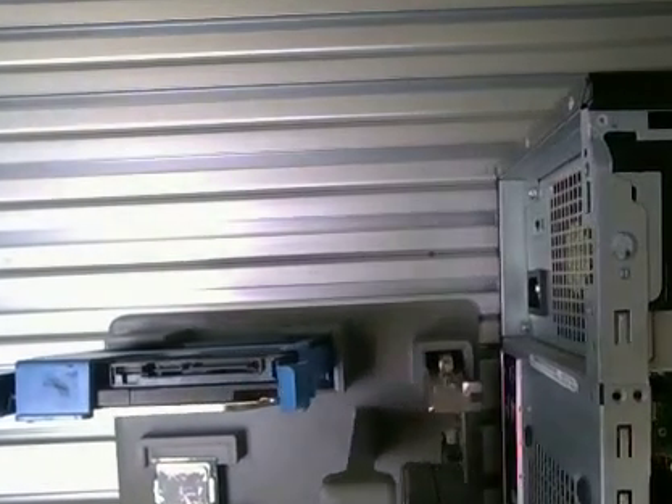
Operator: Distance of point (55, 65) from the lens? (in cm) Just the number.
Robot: 39.5
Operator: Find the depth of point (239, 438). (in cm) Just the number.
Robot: 37.0
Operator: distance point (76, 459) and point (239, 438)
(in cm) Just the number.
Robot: 10.2
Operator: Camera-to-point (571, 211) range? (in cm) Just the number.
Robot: 27.3
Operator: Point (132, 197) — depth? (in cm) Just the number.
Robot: 38.9
